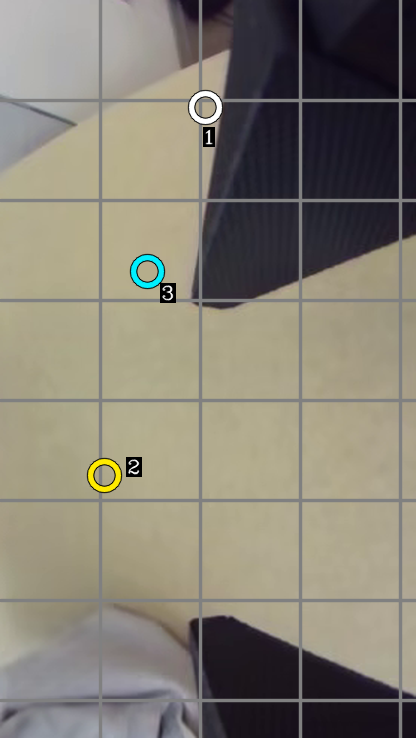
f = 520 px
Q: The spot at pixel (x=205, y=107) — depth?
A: 33.8 centimetres
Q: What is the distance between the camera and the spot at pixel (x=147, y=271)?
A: 36.0 centimetres
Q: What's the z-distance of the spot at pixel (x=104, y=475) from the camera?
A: 37.3 centimetres
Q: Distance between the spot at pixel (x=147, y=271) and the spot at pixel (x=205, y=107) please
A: 13.1 centimetres
